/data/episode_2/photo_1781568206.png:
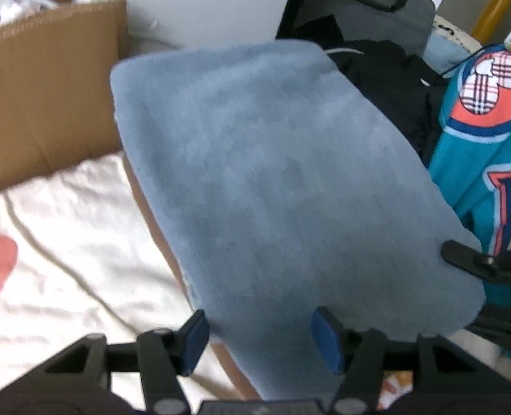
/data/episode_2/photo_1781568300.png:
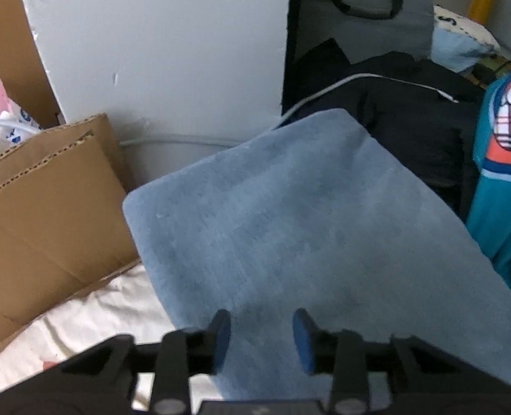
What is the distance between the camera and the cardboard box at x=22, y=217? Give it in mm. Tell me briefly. The depth is 197 mm.
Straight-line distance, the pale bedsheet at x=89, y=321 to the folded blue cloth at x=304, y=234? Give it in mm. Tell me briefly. Best guess: 258 mm.
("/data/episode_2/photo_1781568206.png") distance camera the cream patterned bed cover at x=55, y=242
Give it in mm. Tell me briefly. Looks like 266 mm.
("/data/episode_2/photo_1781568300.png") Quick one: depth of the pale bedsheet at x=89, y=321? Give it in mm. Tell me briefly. Roughly 289 mm.
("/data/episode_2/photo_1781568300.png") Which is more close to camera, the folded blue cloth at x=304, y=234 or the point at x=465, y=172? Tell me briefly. The folded blue cloth at x=304, y=234 is nearer the lens.
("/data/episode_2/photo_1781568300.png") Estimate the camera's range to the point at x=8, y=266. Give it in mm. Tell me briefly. 223 mm from the camera.
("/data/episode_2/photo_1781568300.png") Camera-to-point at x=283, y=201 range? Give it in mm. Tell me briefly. The camera is 216 mm from the point at x=283, y=201.
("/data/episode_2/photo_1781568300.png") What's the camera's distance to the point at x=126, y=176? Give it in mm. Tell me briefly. Approximately 276 mm.
